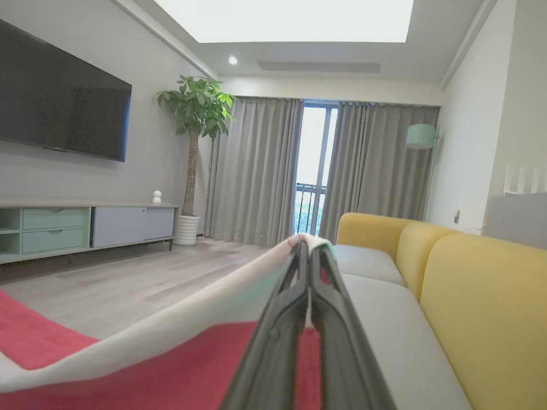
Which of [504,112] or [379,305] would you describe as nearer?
[379,305]

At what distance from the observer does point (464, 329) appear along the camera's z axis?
706mm

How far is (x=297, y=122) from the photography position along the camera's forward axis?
3828 millimetres

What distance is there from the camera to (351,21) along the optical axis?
2489mm

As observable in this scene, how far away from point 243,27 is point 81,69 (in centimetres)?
146.8

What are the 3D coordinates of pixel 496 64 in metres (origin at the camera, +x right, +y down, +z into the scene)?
(1.368, -0.878, 1.612)

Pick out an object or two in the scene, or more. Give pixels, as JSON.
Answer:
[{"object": "red cloth", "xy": [28, 341]}]

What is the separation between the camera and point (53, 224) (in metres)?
2.001

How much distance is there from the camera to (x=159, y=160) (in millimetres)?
3279

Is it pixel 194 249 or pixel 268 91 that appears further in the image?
pixel 268 91

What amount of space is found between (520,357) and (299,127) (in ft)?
11.930

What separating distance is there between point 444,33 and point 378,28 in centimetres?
58.1

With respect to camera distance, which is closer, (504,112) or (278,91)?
(504,112)

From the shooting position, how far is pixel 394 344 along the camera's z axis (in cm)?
71.7

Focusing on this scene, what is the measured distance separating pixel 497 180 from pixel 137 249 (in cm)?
312.2

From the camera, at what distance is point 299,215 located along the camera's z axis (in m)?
3.933

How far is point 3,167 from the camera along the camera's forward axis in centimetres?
199.3

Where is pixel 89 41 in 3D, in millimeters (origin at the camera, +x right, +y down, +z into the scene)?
(-1467, -1307, 2474)
